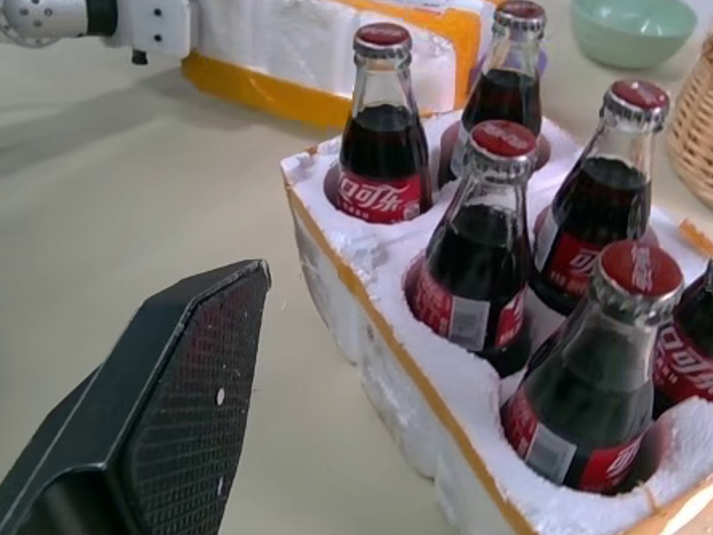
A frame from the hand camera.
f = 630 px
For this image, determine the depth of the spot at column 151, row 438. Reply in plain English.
From the lens, the spot at column 151, row 438 is about 2.5 inches away.
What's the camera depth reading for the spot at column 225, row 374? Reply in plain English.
The estimated depth of the spot at column 225, row 374 from the camera is 3.3 inches.
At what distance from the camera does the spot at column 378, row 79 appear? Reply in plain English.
By my estimate, the spot at column 378, row 79 is 11.6 inches from the camera.
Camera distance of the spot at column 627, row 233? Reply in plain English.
The photo places the spot at column 627, row 233 at a depth of 11.3 inches.
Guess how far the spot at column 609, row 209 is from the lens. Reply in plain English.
From where the picture was taken, the spot at column 609, row 209 is about 11.1 inches away.
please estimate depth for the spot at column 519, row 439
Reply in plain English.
The camera is separated from the spot at column 519, row 439 by 9.4 inches.
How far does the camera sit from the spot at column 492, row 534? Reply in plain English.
Looking through the camera, the spot at column 492, row 534 is about 9.7 inches away.
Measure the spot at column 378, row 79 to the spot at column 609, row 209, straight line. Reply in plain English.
The 3D distance between the spot at column 378, row 79 and the spot at column 609, row 209 comes to 4.8 inches.
